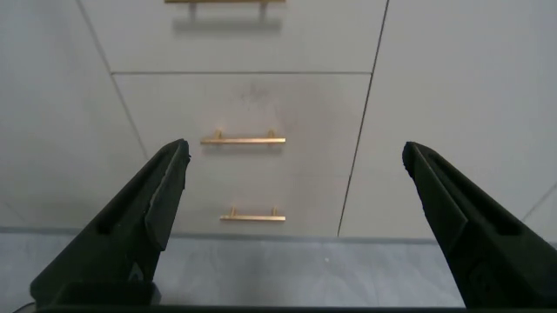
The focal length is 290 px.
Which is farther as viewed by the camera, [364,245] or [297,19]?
[364,245]

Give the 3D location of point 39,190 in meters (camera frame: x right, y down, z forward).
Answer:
(-0.616, 0.093, 0.732)

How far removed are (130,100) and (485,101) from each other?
0.63 m

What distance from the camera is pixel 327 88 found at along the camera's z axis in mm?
489

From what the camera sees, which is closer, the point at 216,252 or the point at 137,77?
the point at 137,77

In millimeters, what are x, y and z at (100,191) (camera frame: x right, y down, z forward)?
(-449, 93, 721)

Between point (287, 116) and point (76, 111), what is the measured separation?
0.40 metres

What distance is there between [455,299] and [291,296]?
0.42 metres

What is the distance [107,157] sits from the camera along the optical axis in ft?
2.04

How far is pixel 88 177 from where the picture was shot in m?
0.68

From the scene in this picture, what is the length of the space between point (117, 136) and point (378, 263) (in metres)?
0.73

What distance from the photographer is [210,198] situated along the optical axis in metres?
0.72

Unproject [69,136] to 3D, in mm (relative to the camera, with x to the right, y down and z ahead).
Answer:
(-427, -38, 581)

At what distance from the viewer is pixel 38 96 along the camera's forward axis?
0.51 meters

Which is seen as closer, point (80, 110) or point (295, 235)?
point (80, 110)

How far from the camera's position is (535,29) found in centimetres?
42.1

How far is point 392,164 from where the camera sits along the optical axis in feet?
1.97

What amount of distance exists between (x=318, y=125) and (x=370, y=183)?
0.661 feet

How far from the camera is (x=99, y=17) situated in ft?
1.33

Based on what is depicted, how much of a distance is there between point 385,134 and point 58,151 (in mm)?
693

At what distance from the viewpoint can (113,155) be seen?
614 mm
